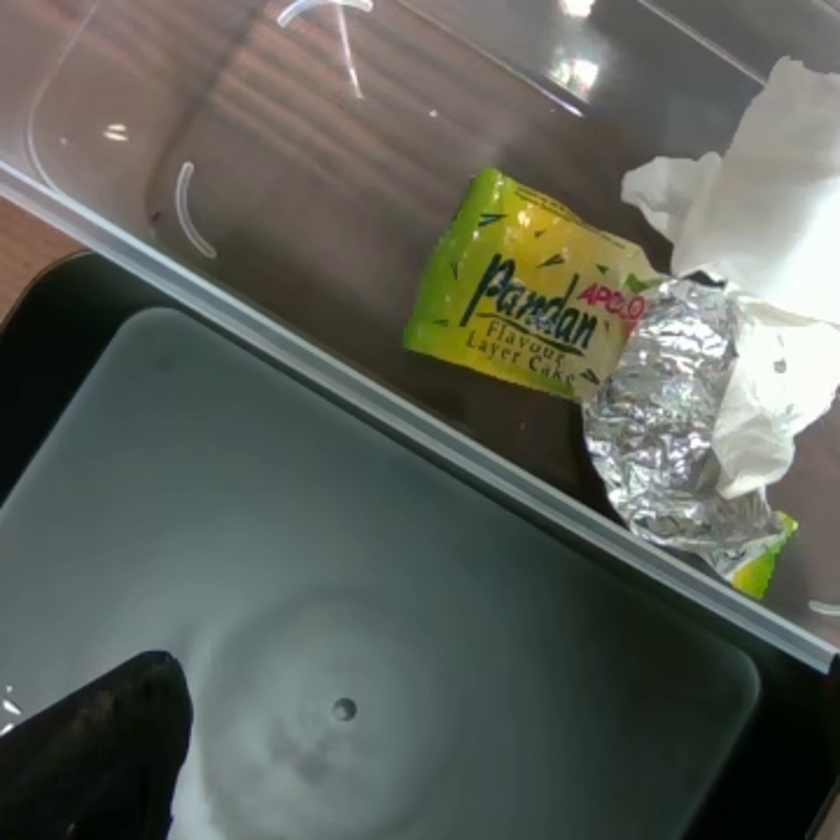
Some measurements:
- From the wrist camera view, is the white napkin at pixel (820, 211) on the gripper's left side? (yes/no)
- no
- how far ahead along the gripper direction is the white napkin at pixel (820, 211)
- approx. 13 cm
